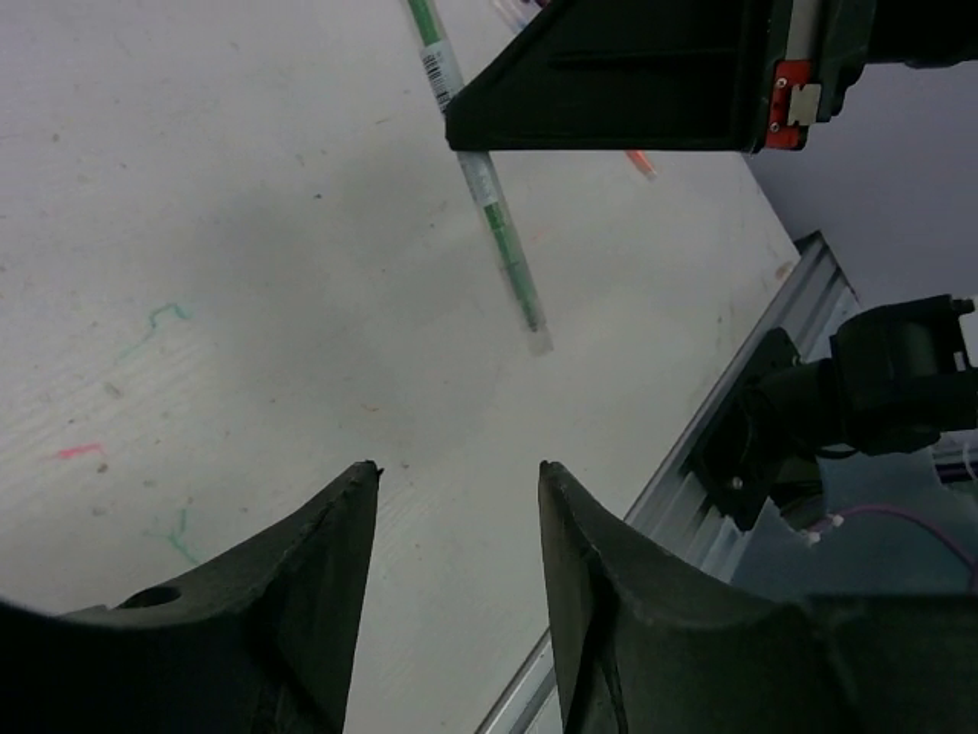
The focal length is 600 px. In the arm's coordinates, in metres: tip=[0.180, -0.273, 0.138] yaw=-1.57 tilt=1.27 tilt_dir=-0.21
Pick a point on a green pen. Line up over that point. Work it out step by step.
Green pen: pixel (439, 61)
Where the gripper would land: (301, 523)
Offset right in the image ≈ -0.017 m (measured in the arm's xy plane; from this camera angle, the point appears right of the landing spot)
Offset up in the image ≈ 0.118 m
Image right, in the arm's axes = (cos(yaw), sin(yaw)) = (cos(-1.57), sin(-1.57)) = (0.001, -1.000)
Image up, in the arm's axes = (-sin(yaw), cos(yaw)) = (1.000, 0.001)
Move = offset right × image right + offset up × image up = -0.017 × (0.001, -1.000) + 0.118 × (1.000, 0.001) = (0.118, 0.017) m
Target = tip + move = (0.180, -0.273) + (0.118, 0.017) = (0.298, -0.256) m
Distance to move = √(0.118² + 0.017²) = 0.119 m
Lined up to begin with (within 0.02 m)? 0.119 ≥ 0.02, so no
